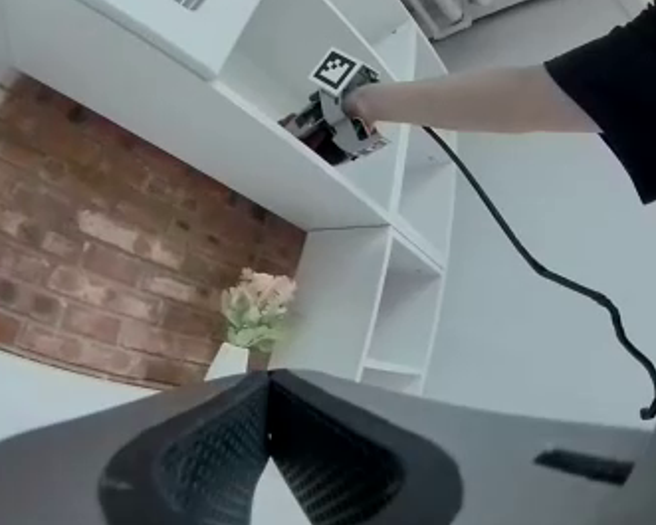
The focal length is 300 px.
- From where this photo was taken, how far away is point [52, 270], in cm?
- 38.8 centimeters
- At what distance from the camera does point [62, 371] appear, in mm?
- 362 millimeters
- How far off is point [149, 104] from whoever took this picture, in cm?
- 33.8 centimeters
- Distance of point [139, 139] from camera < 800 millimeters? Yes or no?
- yes
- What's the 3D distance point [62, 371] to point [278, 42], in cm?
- 76.7 centimeters
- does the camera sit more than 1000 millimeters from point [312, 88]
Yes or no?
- no
